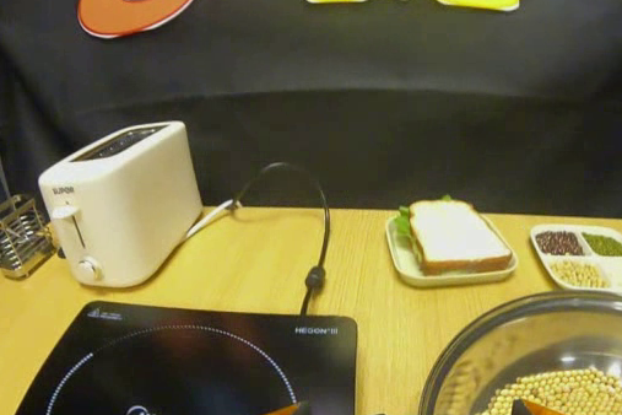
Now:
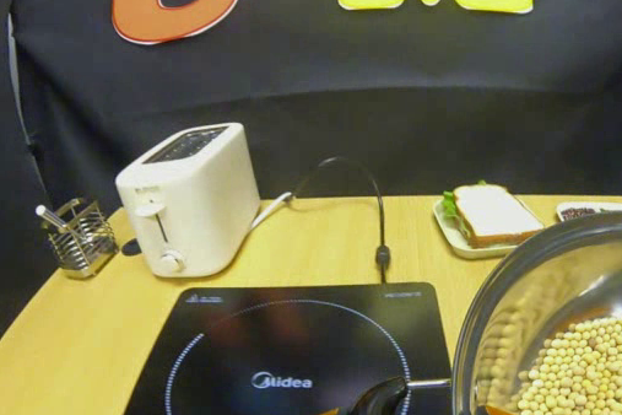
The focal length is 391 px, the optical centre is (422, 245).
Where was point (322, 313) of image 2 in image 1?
[214, 345]
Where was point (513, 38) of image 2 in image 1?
[495, 38]
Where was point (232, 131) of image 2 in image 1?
[169, 131]
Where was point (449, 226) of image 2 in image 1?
[400, 247]
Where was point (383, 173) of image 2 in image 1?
[339, 183]
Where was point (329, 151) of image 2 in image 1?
[284, 157]
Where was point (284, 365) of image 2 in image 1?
[161, 401]
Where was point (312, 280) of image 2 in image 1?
[231, 301]
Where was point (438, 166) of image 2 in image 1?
[405, 177]
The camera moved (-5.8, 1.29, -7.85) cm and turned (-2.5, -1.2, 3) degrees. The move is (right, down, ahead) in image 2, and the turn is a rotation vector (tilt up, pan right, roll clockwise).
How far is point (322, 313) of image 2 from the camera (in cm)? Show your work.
Match in image 1: (214, 345)
Lens distortion: too large to triangulate
Estimated depth ≈ 35.9 cm
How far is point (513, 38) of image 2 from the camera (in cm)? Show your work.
Match in image 1: (495, 38)
Lens distortion: too large to triangulate
Estimated depth ≈ 60.5 cm
